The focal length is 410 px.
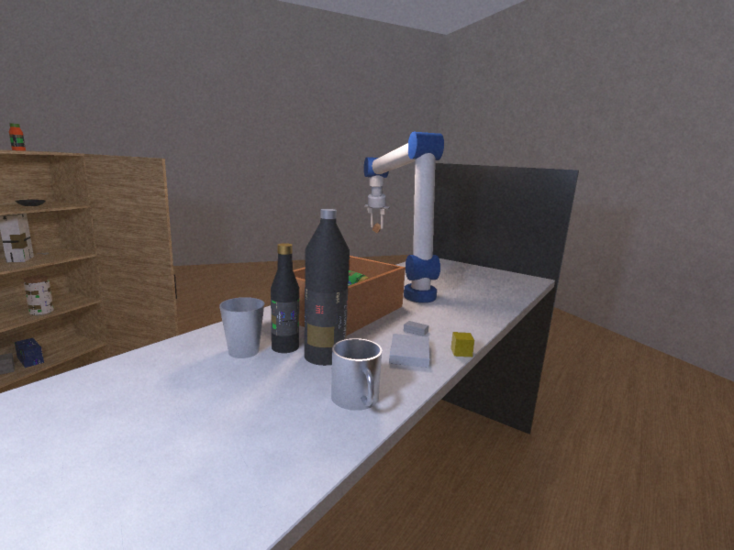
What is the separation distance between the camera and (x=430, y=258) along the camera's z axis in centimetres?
123.6

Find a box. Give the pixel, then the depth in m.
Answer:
(409, 350), 0.873 m

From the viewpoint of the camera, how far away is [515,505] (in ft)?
4.540

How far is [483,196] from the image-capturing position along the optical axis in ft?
5.517

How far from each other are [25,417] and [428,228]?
3.242 feet

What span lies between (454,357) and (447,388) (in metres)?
0.111

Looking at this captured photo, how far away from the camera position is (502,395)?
1.800m

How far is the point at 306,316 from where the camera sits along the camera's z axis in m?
0.825

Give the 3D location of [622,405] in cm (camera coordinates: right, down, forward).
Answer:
(126.1, 64.5, 201.7)

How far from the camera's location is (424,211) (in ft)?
3.976

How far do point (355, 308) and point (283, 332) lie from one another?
198 mm

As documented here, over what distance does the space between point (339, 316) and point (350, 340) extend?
0.288 feet

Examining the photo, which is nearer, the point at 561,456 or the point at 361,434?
the point at 361,434

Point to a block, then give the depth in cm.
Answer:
[416, 328], 100.7 cm

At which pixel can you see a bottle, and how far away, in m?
[326, 290], 0.790 m

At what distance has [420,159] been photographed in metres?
1.201

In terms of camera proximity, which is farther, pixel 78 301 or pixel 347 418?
pixel 78 301

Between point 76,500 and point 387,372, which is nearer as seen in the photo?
point 76,500

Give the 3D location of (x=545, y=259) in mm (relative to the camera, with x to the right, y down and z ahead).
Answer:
(693, -59, 1588)

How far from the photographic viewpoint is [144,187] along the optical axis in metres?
1.631
